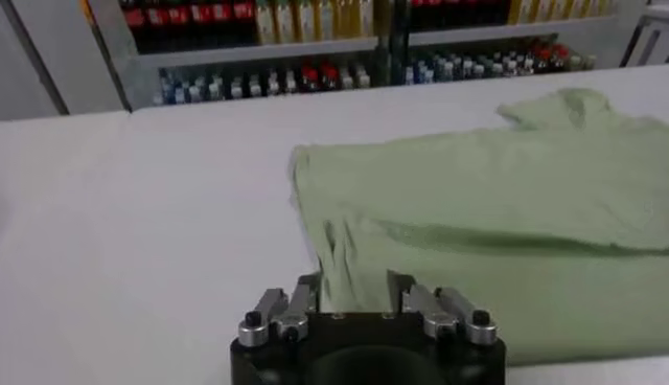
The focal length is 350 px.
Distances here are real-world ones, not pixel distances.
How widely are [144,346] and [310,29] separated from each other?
3.986ft

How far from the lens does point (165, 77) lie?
1455mm

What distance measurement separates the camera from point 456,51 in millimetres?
1554

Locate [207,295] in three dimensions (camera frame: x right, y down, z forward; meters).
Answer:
(-0.115, 0.088, 0.310)

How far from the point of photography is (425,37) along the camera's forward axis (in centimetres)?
128.1

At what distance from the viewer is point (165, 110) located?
2.051ft

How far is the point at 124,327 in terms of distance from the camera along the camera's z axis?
0.287 metres

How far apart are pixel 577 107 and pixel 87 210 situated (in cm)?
73.6

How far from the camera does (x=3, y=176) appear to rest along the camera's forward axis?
471mm

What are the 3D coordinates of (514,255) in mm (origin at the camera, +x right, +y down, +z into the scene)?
(176, 56, 335)

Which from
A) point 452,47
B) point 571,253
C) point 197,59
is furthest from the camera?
point 452,47

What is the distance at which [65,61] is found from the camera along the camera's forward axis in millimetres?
1722

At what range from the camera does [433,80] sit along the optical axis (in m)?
1.451

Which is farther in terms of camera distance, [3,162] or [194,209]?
[3,162]

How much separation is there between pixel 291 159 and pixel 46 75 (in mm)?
1950

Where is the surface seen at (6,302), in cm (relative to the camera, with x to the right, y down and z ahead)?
(-29.7, 9.5, 31.0)

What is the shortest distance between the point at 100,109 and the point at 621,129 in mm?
2234

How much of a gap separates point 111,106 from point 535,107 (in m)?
2.075

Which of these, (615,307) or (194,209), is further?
(194,209)

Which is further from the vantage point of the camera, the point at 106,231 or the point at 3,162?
the point at 3,162

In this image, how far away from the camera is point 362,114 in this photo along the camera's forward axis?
58.5 cm

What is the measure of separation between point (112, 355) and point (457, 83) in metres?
0.681

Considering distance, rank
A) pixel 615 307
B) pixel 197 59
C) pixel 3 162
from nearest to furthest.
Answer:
pixel 615 307
pixel 3 162
pixel 197 59
